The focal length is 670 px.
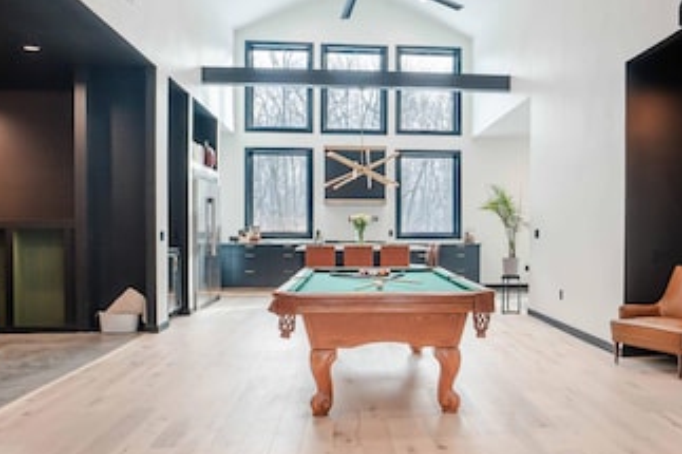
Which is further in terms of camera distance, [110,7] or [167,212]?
[167,212]

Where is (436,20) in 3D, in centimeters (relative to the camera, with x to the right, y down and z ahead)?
(178, -379, 1234)

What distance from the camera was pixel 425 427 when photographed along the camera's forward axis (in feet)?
12.3

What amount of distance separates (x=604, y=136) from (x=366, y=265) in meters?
3.86

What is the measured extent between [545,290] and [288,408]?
15.2 feet

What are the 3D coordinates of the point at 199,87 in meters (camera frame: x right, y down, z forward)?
(-1.87, -1.88, 9.46)

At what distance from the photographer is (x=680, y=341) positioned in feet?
15.1

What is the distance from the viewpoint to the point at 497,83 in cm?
955

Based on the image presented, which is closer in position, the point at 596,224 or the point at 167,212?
the point at 596,224

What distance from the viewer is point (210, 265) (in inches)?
396

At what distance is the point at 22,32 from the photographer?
601 centimetres

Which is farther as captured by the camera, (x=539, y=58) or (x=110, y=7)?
(x=539, y=58)

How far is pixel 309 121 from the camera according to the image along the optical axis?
12.5m

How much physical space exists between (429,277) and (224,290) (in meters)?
7.01

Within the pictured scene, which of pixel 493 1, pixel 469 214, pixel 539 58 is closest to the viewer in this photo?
pixel 539 58

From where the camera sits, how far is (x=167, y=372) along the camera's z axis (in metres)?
5.38

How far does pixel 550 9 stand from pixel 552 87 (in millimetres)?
949

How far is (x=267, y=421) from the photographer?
3.96m

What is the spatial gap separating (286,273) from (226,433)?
8.04 metres

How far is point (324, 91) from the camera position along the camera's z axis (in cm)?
1250

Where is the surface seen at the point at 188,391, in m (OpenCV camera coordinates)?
(-1.02, 1.13, 4.74)

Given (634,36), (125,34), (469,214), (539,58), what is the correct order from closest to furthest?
1. (634,36)
2. (125,34)
3. (539,58)
4. (469,214)

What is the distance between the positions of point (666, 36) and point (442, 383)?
304 cm
